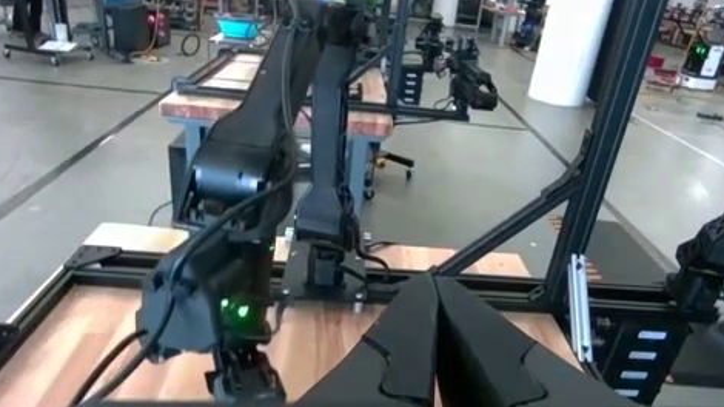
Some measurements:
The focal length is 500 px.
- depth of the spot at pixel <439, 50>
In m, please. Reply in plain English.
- The spot at pixel <439, 50> appears at a camera distance of 2.371 m.
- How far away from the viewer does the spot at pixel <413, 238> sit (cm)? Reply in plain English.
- The spot at pixel <413, 238> appears at a camera distance of 272.2 cm.
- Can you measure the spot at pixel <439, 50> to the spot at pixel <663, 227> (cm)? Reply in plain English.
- As the crow flies, the spot at pixel <439, 50> to the spot at pixel <663, 227> is 194.8 cm.
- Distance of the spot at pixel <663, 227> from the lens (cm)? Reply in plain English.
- The depth of the spot at pixel <663, 227> is 311.3 cm.
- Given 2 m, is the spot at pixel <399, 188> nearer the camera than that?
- Nope
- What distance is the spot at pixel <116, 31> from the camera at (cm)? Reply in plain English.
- The spot at pixel <116, 31> sits 542.1 cm from the camera.
